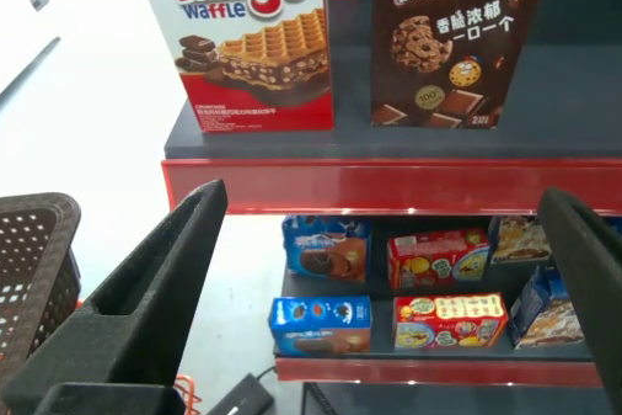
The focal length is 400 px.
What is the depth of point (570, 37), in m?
0.37
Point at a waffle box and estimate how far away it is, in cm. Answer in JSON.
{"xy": [247, 38], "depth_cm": 24.7}
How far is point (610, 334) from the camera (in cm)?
9.0
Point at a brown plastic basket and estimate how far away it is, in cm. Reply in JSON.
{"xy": [19, 275], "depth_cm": 42.5}
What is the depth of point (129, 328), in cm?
7.6
